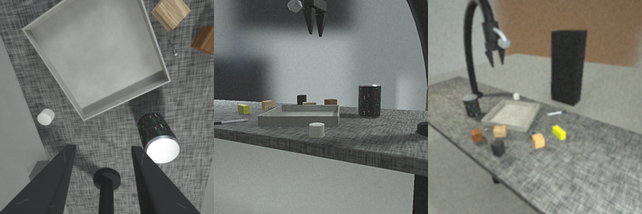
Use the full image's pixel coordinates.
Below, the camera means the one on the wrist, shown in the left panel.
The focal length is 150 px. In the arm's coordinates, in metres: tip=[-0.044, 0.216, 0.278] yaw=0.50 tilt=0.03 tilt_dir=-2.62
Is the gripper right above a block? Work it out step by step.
Block: at (170, 13)
Where the gripper would land: (108, 73)
Error right in the image: about 0.107 m
Error up in the image: about 0.118 m
Image right, in the arm's axes = (cos(yaw), sin(yaw)) = (cos(0.50), sin(0.50)) = (0.878, 0.479)
Image up, in the arm's axes = (-sin(yaw), cos(yaw)) = (-0.479, 0.878)
Move = error right * image right + error up * image up = 0.107 * (0.878, 0.479) + 0.118 * (-0.479, 0.878) = (0.037, 0.155) m
Target = tip + move = (-0.044, 0.216) + (0.037, 0.155) = (-0.007, 0.371) m
Length of the move = sqrt(0.037^2 + 0.155^2) = 0.159 m
Lined up (within 0.02 m)? 0.159 >= 0.02, so no
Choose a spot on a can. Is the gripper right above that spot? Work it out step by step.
Can: at (158, 138)
Where the gripper would land: (108, 73)
Error right in the image: about 0.104 m
Error up in the image: about -0.102 m
Image right, in the arm's axes = (cos(yaw), sin(yaw)) = (cos(0.50), sin(0.50)) = (0.878, 0.479)
Image up, in the arm's axes = (-sin(yaw), cos(yaw)) = (-0.479, 0.878)
Move = error right * image right + error up * image up = 0.104 * (0.878, 0.479) + (-0.102) * (-0.479, 0.878) = (0.140, -0.040) m
Target = tip + move = (-0.044, 0.216) + (0.140, -0.040) = (0.096, 0.176) m
Length of the move = sqrt(0.140^2 + (-0.040)^2) = 0.146 m
Lined up (within 0.02 m)? 0.146 >= 0.02, so no
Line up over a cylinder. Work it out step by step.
Cylinder: at (46, 117)
Where the gripper would land: (108, 73)
Error right in the image: about -0.155 m
Error up in the image: about -0.110 m
Image right, in the arm's axes = (cos(yaw), sin(yaw)) = (cos(0.50), sin(0.50)) = (0.878, 0.479)
Image up, in the arm's axes = (-sin(yaw), cos(yaw)) = (-0.479, 0.878)
Move = error right * image right + error up * image up = -0.155 * (0.878, 0.479) + (-0.110) * (-0.479, 0.878) = (-0.083, -0.171) m
Target = tip + move = (-0.044, 0.216) + (-0.083, -0.171) = (-0.127, 0.045) m
Length of the move = sqrt((-0.083)^2 + (-0.171)^2) = 0.190 m
Lined up already (within 0.02 m)? 0.190 >= 0.02, so no
